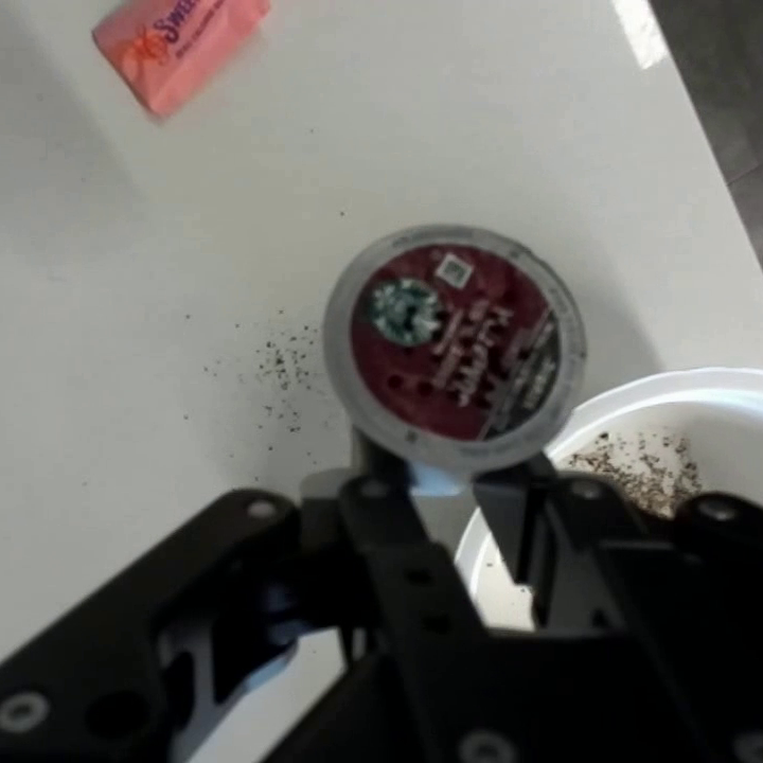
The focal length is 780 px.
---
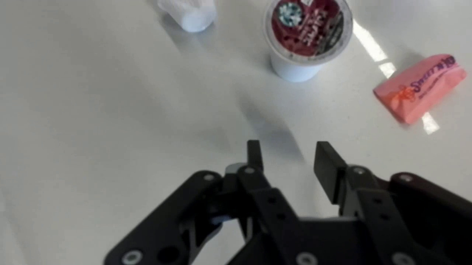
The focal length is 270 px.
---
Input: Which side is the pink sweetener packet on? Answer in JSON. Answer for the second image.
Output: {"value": "right"}
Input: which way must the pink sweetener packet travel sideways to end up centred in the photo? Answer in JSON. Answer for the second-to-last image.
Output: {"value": "right"}
